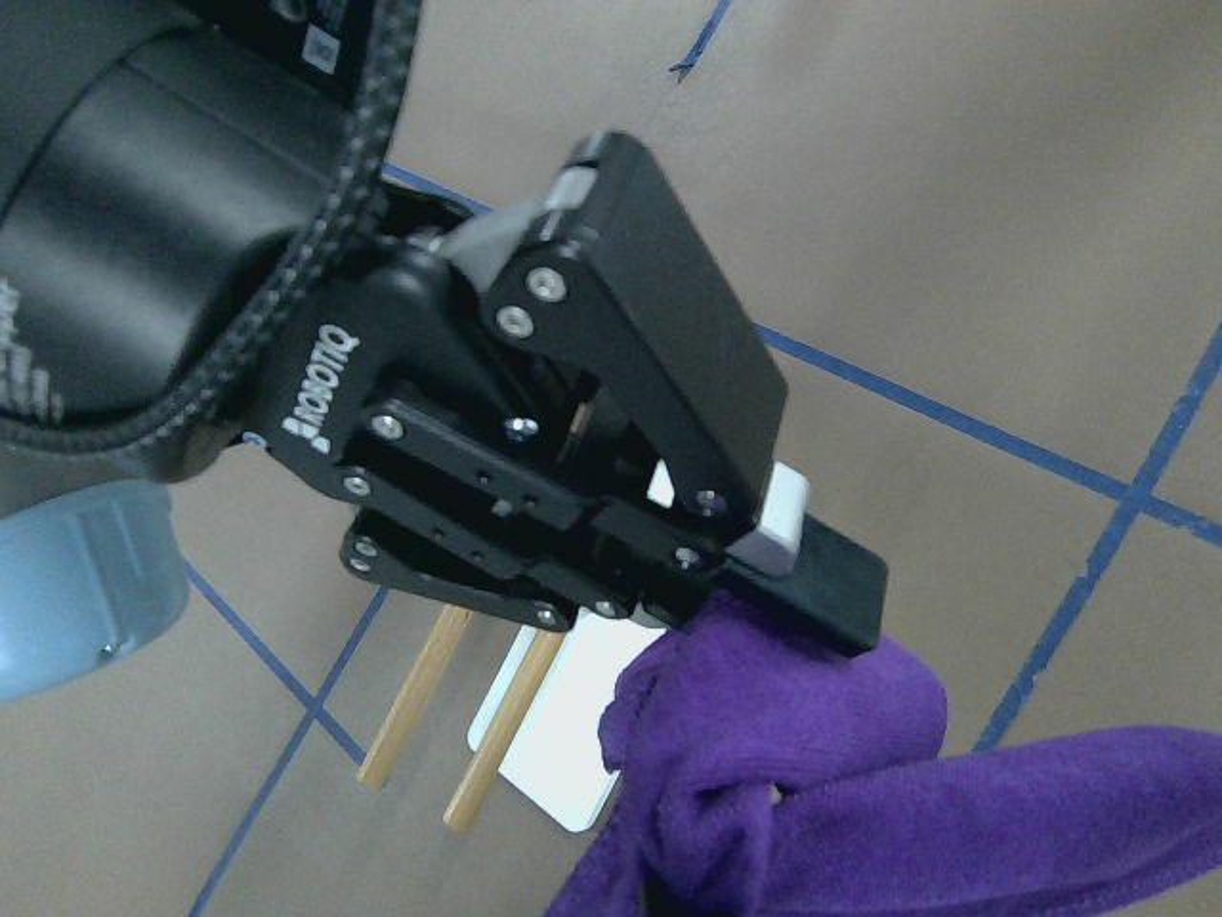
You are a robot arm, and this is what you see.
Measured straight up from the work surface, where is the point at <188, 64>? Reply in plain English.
It's 442 mm up.

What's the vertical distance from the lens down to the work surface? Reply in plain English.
It's 508 mm up.

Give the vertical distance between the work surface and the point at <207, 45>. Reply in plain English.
Its height is 440 mm.

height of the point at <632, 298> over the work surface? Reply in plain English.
It's 402 mm up.

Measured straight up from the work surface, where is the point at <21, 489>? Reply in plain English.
It's 403 mm up.

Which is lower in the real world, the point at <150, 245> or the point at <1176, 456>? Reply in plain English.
The point at <1176, 456> is lower.

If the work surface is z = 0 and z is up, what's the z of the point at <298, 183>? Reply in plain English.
It's 429 mm up.

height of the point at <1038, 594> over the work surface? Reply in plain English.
It's 0 mm up.

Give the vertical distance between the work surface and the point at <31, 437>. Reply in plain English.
It's 433 mm up.

